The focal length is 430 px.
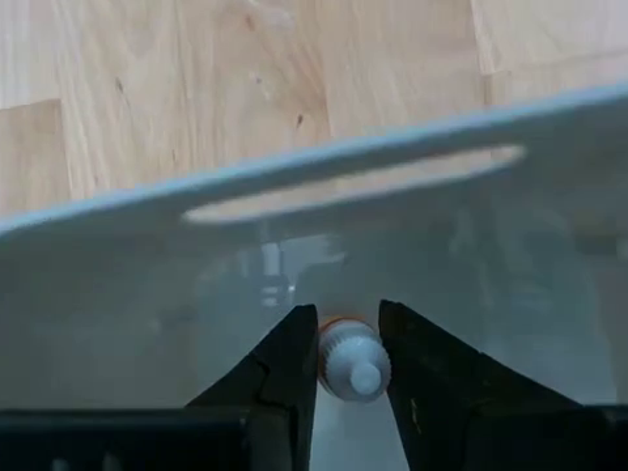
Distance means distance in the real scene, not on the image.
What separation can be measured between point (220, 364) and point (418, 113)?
0.099 meters

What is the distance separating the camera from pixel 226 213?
0.133 meters

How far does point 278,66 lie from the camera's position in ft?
0.430

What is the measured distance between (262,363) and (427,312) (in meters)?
0.068

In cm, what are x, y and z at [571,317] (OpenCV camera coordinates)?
(7.3, 2.3, 12.1)

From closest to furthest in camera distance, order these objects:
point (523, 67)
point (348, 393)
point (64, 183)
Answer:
point (348, 393)
point (523, 67)
point (64, 183)

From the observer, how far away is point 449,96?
0.123 m

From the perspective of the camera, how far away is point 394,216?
127 mm

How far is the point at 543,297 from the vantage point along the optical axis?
122mm

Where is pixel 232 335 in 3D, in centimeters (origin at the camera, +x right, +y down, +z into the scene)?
(-2.6, 3.2, 13.5)

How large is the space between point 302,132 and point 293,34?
3.1 cm

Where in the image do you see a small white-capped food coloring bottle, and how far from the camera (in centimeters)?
[351, 366], 8.5 centimeters

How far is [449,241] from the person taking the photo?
12.5cm

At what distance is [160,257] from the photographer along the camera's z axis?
0.133 m

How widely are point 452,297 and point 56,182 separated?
0.136 meters

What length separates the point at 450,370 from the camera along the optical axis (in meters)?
0.069

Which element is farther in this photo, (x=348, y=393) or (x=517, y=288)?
(x=517, y=288)

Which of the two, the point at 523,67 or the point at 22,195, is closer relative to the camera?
the point at 523,67

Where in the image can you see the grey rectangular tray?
[80, 301]
